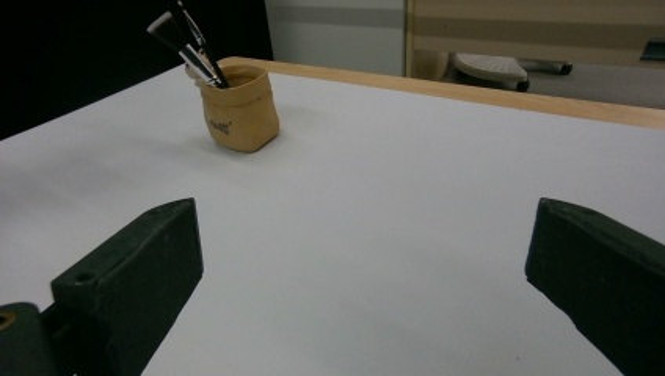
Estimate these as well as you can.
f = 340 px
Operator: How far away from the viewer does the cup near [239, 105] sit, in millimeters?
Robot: approx. 349 millimeters
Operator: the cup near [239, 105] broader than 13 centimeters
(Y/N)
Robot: N
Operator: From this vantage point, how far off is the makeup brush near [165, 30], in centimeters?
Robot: approx. 31.3 centimeters
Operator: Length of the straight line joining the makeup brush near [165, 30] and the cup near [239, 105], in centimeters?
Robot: approx. 9.2 centimeters
